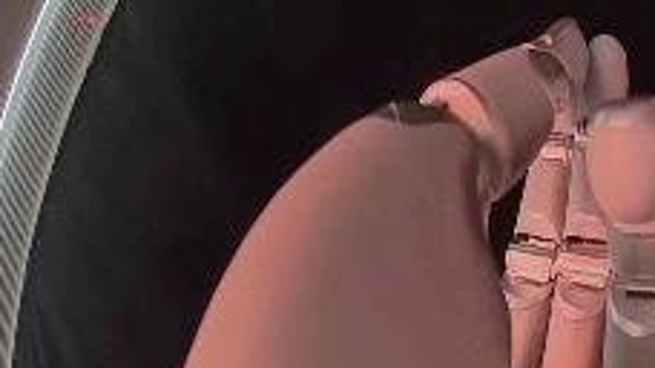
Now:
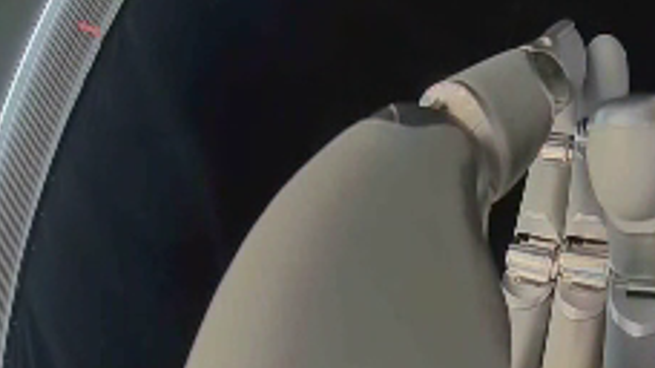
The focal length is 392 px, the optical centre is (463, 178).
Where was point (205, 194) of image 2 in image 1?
[210, 179]
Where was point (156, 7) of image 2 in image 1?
out of view
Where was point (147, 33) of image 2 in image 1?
[148, 23]
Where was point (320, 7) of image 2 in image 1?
out of view
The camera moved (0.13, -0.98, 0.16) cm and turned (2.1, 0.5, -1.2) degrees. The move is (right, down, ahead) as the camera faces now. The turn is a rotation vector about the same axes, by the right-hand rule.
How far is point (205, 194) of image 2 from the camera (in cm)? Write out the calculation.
In image 1: (210, 179)
Lens distortion: too large to triangulate
Depth by eye ≈ 69.2 cm
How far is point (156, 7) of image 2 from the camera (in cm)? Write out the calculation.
In image 1: out of view, so can't triangulate
Depth by eye ≈ 89.3 cm
